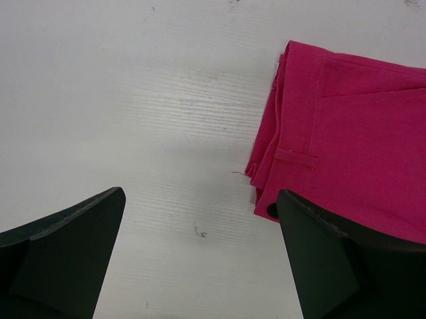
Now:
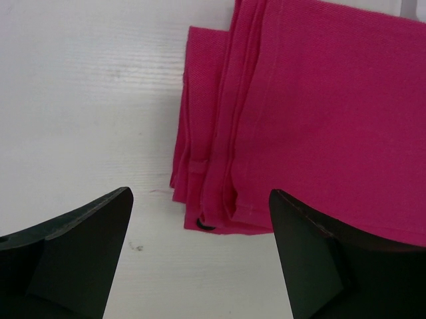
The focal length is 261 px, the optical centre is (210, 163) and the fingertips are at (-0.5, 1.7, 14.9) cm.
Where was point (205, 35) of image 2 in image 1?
[301, 48]
